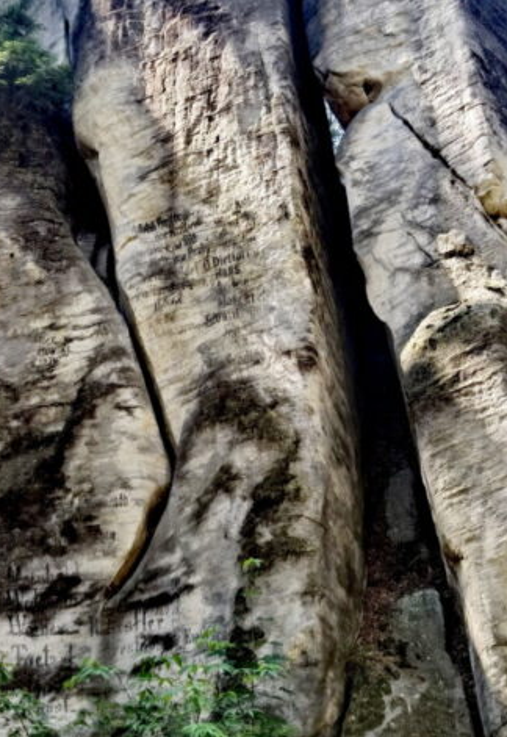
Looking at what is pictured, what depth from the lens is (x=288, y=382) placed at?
953cm

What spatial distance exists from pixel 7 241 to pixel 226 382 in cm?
307

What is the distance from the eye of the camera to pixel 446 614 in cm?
923

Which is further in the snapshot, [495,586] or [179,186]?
[179,186]

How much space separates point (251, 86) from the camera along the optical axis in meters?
11.5

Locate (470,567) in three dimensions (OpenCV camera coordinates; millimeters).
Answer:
(1692, 1560, 8341)

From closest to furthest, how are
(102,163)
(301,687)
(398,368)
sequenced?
1. (301,687)
2. (398,368)
3. (102,163)

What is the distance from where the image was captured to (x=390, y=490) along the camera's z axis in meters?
10.3

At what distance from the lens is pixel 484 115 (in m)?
10.6

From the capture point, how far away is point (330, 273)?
1116 centimetres

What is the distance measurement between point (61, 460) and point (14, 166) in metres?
4.03

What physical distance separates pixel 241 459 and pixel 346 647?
1811 millimetres

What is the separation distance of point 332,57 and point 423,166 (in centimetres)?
236

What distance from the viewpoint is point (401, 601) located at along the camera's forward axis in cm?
940

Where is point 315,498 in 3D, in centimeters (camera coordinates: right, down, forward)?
(52, 111, 892)

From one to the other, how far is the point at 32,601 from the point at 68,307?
10.5 ft

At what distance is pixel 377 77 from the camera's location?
38.2ft

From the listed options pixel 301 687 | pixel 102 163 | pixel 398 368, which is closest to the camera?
pixel 301 687

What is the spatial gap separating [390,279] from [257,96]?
287 centimetres

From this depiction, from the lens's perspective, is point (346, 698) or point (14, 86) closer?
point (346, 698)

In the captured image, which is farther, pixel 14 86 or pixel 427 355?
pixel 14 86

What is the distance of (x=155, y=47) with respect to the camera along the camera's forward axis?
12.3 m

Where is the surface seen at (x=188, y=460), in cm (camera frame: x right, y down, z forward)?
(-61, 85, 952)
